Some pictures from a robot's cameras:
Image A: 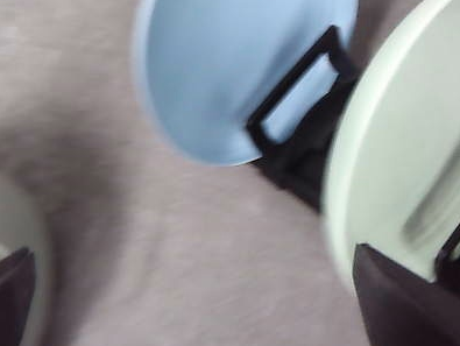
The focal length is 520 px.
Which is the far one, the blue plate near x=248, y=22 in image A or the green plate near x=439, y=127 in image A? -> The blue plate.
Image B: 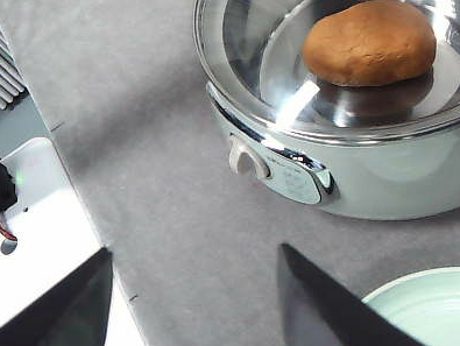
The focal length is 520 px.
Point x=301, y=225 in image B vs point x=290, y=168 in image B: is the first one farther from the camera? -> Yes.
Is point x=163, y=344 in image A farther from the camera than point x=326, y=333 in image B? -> Yes.
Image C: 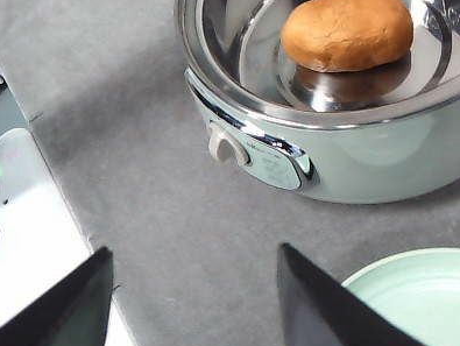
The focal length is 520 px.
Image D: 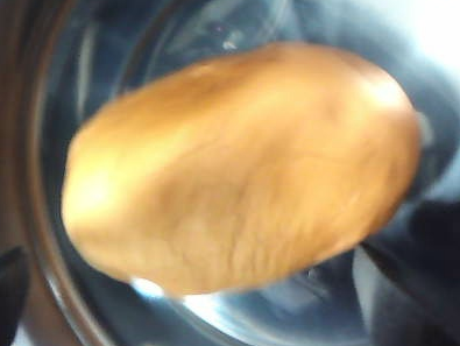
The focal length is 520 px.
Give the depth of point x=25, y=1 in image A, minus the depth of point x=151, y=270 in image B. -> 15.6 centimeters.
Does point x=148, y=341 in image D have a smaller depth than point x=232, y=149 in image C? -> Yes.
